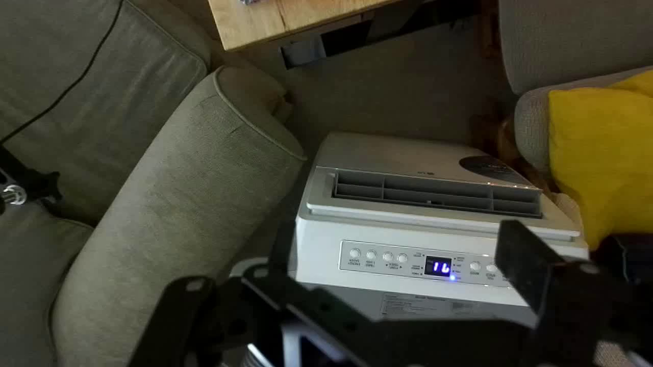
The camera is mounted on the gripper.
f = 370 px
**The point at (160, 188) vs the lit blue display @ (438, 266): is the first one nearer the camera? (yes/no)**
No.

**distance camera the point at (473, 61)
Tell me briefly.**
Roughly 126.3 centimeters.

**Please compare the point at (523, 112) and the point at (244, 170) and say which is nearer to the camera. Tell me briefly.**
That's the point at (244, 170).

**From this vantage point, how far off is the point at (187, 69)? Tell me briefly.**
That's 91.3 centimeters.

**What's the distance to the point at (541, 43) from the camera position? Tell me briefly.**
89.3 centimeters.

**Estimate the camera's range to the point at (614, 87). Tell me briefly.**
I'd estimate 77.9 centimeters.

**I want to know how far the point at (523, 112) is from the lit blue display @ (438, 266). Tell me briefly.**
My estimate is 52.0 centimeters.

